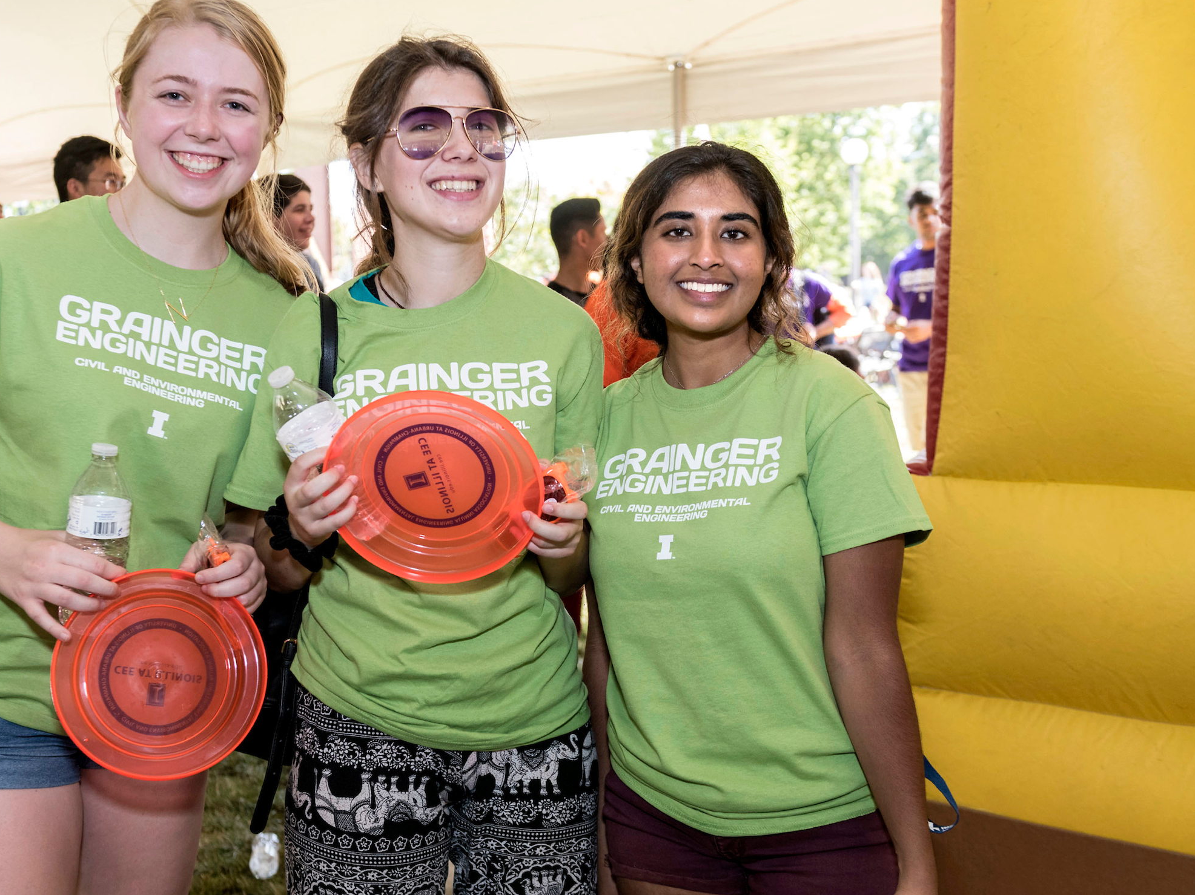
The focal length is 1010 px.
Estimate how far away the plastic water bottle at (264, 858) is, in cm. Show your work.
Opposite edges: (268, 832), (261, 880)
Physical size ~ 17.9 cm
Size in the image = sqrt((268 - 261)**2 + (880 - 832)**2) = 49 px
Depth = focal length * physical size / size in the image = 1010 * 17.9 / 49 = 369.0 cm
